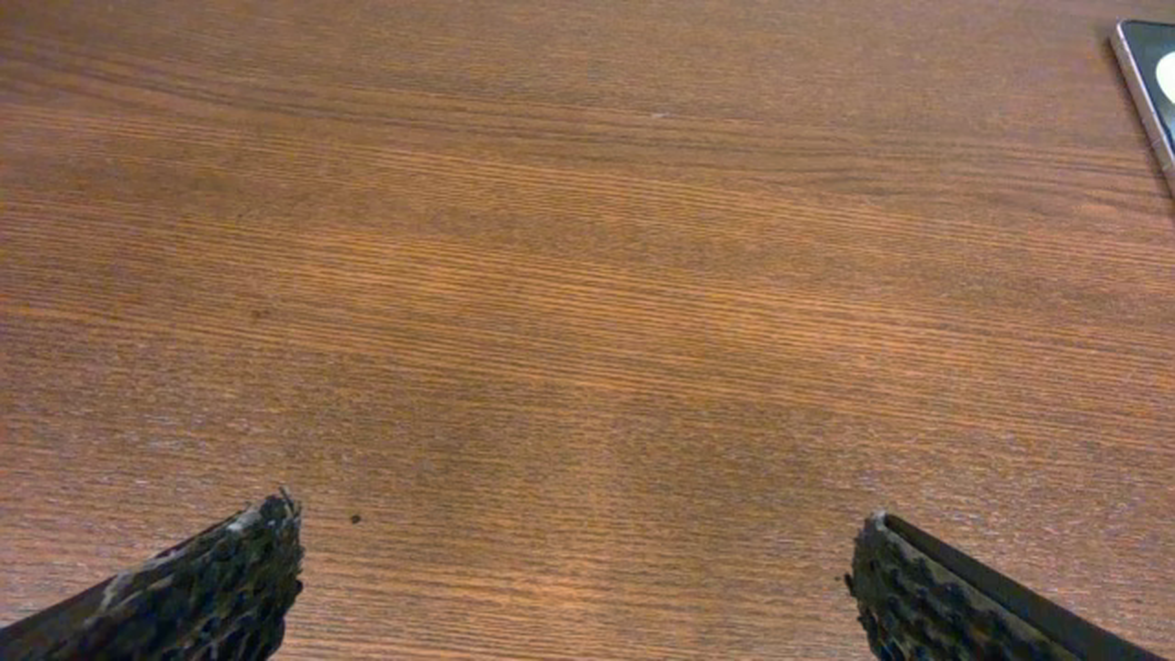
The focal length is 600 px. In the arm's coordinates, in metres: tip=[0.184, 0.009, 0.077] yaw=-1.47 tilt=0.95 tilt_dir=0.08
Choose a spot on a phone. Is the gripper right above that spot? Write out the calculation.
Phone: at (1144, 39)
Where the gripper would land: (572, 591)
Gap right in the image ≈ 0.282 m
Gap up in the image ≈ 0.257 m
Image right, in the arm's axes = (cos(yaw), sin(yaw)) = (cos(-1.47), sin(-1.47)) = (0.101, -0.995)
Image up, in the arm's axes = (-sin(yaw), cos(yaw)) = (0.995, 0.101)
Move = gap right · image right + gap up · image up = 0.282 · (0.101, -0.995) + 0.257 · (0.995, 0.101) = (0.284, -0.255) m
New position = tip + move = (0.184, 0.009) + (0.284, -0.255) = (0.468, -0.246) m
Length of the move = √(0.284² + (-0.255)²) = 0.382 m
Lined up (within 0.02 m)? 0.382 ≥ 0.02, so no
